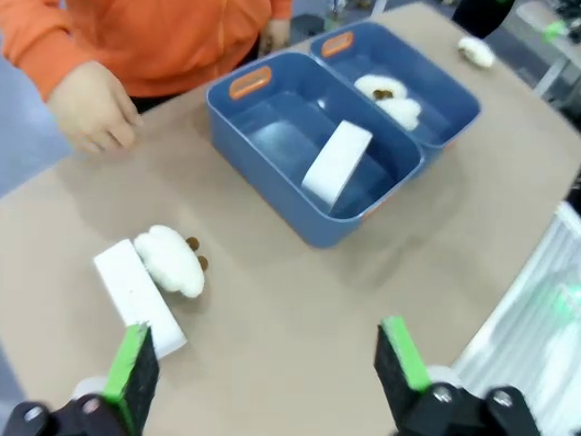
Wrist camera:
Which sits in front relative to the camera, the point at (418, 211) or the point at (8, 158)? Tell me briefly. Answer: the point at (418, 211)
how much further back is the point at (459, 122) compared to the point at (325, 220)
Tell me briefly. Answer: 8.4 inches behind.
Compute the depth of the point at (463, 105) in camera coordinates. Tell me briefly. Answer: Approximately 25.8 inches.
